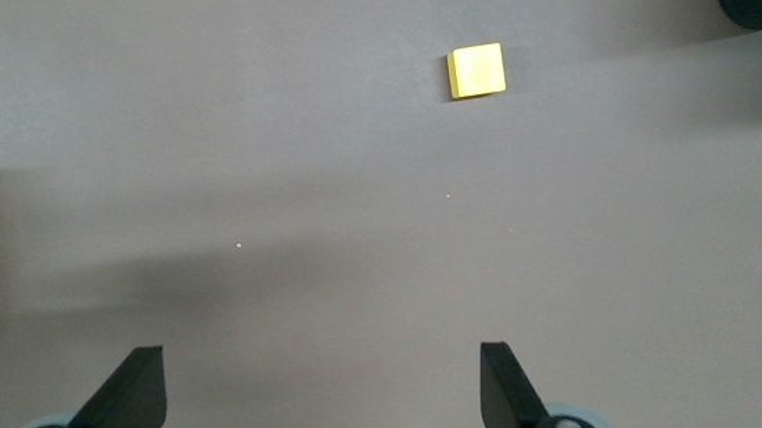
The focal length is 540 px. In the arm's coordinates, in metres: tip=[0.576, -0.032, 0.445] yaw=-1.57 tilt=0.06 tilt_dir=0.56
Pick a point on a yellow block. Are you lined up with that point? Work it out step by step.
Yellow block: pixel (475, 67)
Spot straight below the gripper: (357, 185)
Error right in the picture ≈ 0.125 m
Error up in the picture ≈ 0.126 m
Picture right, in the arm's axes = (cos(yaw), sin(yaw)) = (cos(-1.57), sin(-1.57)) = (0.001, -1.000)
Picture up, in the arm's axes = (-sin(yaw), cos(yaw)) = (1.000, 0.001)
Move = error right × picture right + error up × picture up = 0.125 × (0.001, -1.000) + 0.126 × (1.000, 0.001) = (0.126, -0.125) m
Target = tip + move = (0.576, -0.032) + (0.126, -0.125) = (0.702, -0.157) m
Length of the move = √(0.126² + (-0.125)²) = 0.177 m
Lined up (within 0.02 m)? 0.177 ≥ 0.02, so no
